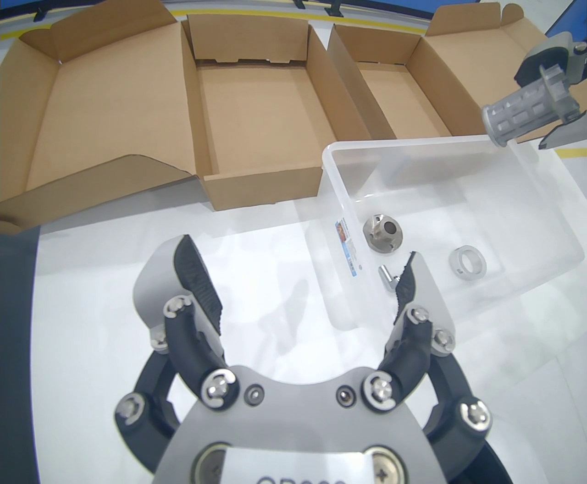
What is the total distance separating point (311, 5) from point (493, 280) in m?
2.004

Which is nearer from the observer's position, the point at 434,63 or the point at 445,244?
the point at 445,244

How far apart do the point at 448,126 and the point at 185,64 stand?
1.560ft

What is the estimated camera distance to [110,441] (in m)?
0.187

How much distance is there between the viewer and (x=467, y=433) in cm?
5.6

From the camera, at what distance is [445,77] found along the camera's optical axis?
1.294 ft

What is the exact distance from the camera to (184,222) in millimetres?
273

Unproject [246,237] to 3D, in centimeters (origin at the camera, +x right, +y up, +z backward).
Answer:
(-5.2, 0.8, -27.7)

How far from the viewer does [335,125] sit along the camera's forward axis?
1.148 feet

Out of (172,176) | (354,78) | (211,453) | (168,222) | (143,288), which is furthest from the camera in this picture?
(354,78)

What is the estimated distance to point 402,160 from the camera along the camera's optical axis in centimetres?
27.7

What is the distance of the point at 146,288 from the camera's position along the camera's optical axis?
8.6 cm

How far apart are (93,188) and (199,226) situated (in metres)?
0.109

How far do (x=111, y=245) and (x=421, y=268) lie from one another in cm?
31.0

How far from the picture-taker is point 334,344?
0.813ft

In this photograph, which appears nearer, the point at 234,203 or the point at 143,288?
the point at 143,288

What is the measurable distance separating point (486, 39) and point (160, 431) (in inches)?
30.13

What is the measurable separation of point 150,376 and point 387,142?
0.934ft

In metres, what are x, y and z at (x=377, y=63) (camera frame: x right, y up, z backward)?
(0.193, 0.394, -0.457)

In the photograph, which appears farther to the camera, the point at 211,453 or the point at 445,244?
the point at 445,244

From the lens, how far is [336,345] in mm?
248

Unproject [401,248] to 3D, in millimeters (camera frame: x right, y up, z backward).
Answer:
(160, -5, -307)

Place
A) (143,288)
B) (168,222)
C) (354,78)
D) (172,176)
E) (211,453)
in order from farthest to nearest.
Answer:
(354,78)
(168,222)
(172,176)
(143,288)
(211,453)
